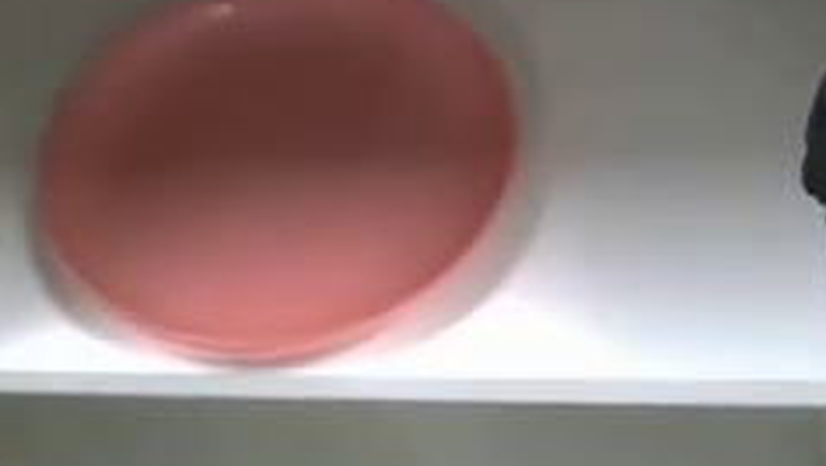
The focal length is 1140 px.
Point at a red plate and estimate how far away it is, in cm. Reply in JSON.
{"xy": [278, 152], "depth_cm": 39.1}
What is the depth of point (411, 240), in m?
0.36
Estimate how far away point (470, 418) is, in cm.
62.6
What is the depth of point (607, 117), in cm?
39.6
